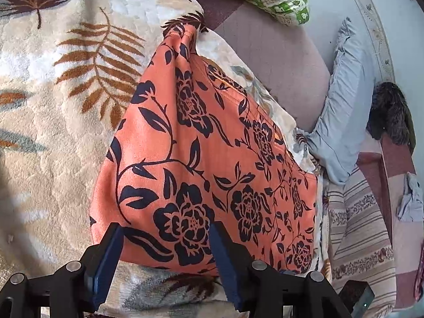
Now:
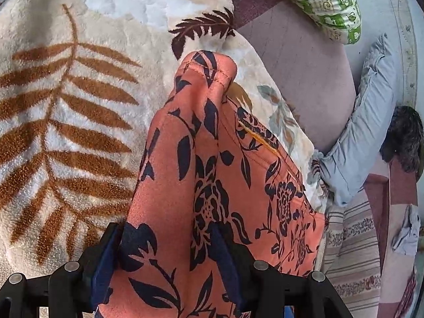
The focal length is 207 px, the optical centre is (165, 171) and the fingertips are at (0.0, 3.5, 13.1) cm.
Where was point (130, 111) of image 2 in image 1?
[140, 58]
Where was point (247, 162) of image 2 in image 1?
[220, 97]
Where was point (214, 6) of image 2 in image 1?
[189, 10]
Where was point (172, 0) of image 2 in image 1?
[162, 9]
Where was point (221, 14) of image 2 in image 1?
[193, 15]
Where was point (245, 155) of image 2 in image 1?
[218, 92]
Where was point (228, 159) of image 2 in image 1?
[204, 87]
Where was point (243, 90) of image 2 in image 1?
[218, 66]
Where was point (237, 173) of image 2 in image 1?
[211, 98]
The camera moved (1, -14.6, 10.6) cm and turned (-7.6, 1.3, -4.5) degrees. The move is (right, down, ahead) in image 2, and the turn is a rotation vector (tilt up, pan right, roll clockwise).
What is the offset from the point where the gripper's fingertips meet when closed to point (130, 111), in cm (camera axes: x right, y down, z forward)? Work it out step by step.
Match in image 1: (140, 58)
Lens distortion: too large to triangulate
Depth by eye ~ 13.6 cm
Right of the camera ~ -2.4 cm
Down from the camera ~ -4.1 cm
Offset = (right, down, depth) - fingertips = (-2.4, -4.1, 13.6) - (0.0, 3.5, 13.1) = (-2.4, -7.6, 0.5) cm
If I closed now, would that point be between the fingertips? no
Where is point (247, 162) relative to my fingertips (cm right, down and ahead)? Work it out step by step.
Match in image 1: (220, 97)
Lens distortion: too large to triangulate
Depth by eye ~ 17.8 cm
Right of the camera ~ 7.6 cm
Down from the camera ~ -0.8 cm
Offset = (right, down, depth) - fingertips = (7.6, -0.8, 17.8) - (0.0, 3.5, 13.1) = (7.6, -4.3, 4.7) cm
If I closed now, would that point be between the fingertips? no
